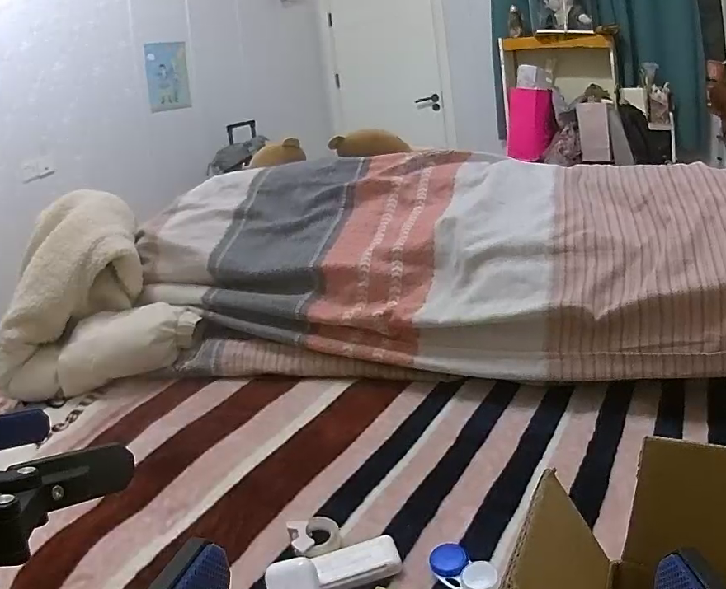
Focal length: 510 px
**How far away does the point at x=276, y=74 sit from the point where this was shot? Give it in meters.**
approx. 3.102 m

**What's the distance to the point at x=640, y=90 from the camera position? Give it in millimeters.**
approx. 2198 mm

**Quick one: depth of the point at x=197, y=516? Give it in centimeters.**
approx. 44.9 cm

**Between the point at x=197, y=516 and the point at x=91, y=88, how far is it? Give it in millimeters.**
approx. 2426 mm

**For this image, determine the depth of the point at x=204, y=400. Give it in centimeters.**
approx. 67.3 cm

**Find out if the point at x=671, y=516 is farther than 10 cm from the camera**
yes

